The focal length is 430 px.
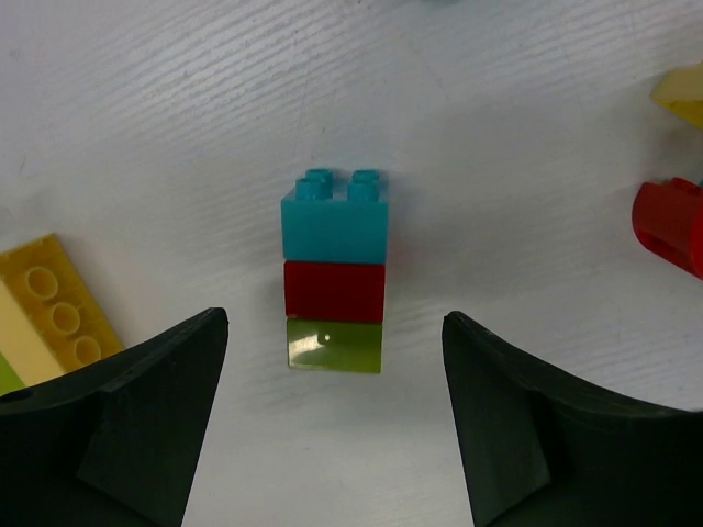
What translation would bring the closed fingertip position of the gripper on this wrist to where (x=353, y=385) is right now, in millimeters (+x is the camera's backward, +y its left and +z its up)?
(-35, -8, -33)

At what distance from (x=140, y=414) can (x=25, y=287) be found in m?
0.098

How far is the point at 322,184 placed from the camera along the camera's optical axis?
12.7cm

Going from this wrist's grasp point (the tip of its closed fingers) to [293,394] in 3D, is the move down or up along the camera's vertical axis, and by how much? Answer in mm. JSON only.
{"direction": "down", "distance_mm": 38}

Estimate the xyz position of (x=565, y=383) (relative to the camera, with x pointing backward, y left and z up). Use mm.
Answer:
(-84, -43, -22)

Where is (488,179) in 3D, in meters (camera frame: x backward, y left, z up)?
(-0.148, -0.049, 0.031)

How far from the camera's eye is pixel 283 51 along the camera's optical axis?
13.9 centimetres

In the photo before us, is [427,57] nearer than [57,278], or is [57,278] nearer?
[427,57]

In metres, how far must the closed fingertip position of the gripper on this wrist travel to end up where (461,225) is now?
0.058

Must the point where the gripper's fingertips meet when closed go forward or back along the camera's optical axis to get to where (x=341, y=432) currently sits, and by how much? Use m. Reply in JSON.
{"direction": "forward", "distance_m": 0.045}

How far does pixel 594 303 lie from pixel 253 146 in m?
0.139

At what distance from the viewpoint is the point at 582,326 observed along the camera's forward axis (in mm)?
165

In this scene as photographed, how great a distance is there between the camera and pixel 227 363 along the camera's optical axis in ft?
0.610

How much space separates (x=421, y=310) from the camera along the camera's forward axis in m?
0.168

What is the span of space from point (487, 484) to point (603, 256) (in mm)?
98

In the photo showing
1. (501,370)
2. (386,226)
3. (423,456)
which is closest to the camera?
(501,370)

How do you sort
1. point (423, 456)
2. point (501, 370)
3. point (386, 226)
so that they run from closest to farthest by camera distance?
1. point (501, 370)
2. point (386, 226)
3. point (423, 456)

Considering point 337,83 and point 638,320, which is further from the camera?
point 638,320

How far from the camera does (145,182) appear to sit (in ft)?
0.523

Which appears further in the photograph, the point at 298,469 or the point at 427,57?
the point at 298,469

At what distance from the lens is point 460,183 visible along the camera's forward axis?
0.490 feet

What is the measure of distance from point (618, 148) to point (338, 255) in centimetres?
10.0

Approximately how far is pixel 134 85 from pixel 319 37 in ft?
0.217

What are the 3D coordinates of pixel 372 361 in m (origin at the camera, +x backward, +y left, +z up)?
(-0.143, -0.009, -0.030)

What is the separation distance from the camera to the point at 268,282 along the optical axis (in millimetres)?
170

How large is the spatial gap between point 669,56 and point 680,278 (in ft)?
0.250

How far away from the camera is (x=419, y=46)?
13.5 cm
